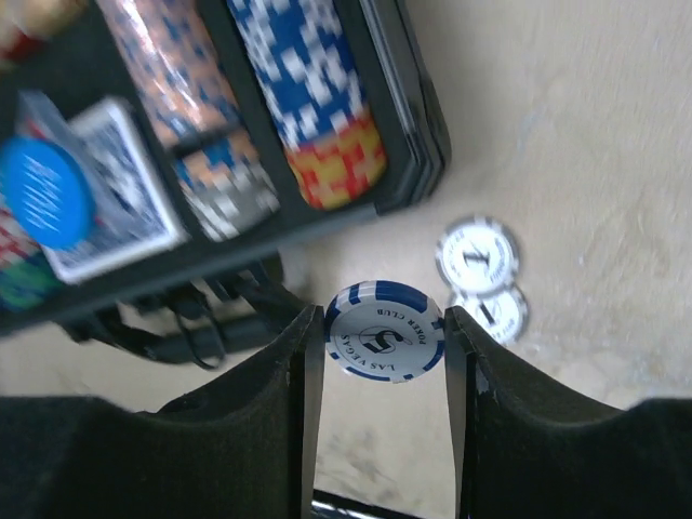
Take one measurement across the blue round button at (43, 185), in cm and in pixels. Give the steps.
Actual size ≈ 5.1 cm
Edges: (19, 138), (73, 245)
Apparent size = √((73 - 19)² + (245 - 138)²) = 120 px
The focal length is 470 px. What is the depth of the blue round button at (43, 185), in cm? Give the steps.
Distance = focal length × actual size / apparent size = 470 × 5.1 / 120 = 20.0 cm
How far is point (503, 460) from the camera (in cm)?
6.6
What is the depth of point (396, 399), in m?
0.27
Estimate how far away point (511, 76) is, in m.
0.20
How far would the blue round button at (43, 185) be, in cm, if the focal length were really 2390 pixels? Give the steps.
Distance = focal length × actual size / apparent size = 2390 × 5.1 / 120 = 101.6 cm
